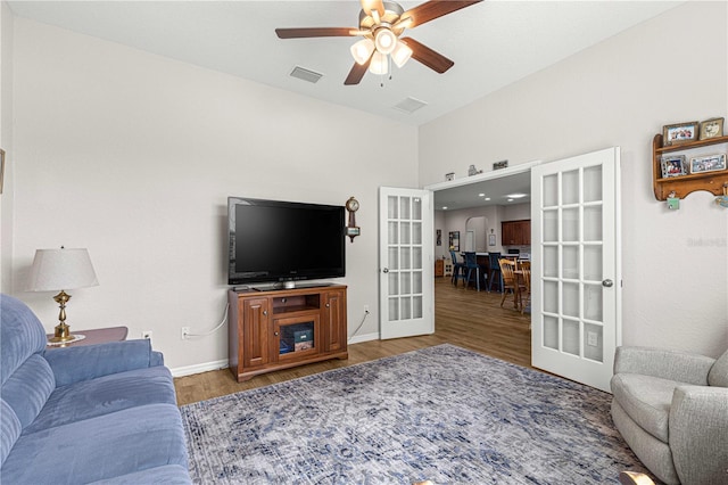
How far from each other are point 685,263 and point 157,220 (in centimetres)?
429

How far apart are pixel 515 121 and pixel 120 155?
3.85m

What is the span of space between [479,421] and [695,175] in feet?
7.47

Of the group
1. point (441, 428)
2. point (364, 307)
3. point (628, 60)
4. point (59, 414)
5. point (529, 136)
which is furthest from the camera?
point (364, 307)

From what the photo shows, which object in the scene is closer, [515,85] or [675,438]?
[675,438]

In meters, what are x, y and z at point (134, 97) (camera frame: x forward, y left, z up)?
(2.90, 2.04, 1.29)

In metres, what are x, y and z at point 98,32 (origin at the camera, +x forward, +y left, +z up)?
(2.69, 2.19, 1.73)

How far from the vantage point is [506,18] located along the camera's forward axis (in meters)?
2.50

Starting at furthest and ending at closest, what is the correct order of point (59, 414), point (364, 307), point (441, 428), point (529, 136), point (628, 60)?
point (364, 307) → point (529, 136) → point (628, 60) → point (441, 428) → point (59, 414)

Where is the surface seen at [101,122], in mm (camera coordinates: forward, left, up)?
(2773, 2230, 1021)

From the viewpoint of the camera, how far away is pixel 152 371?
1911mm

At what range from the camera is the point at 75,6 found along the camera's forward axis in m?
2.40

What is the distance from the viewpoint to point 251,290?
10.4 feet

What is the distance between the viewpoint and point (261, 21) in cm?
255

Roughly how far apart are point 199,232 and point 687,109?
4.11m

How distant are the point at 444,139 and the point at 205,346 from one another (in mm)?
3753

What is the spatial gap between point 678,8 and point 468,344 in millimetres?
3531

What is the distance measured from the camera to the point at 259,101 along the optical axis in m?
3.54

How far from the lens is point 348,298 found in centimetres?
409

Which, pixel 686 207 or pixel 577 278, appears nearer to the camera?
pixel 686 207

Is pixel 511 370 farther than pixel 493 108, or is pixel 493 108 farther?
pixel 493 108

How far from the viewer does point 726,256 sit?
2199 mm

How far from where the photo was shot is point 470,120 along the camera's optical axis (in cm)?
402
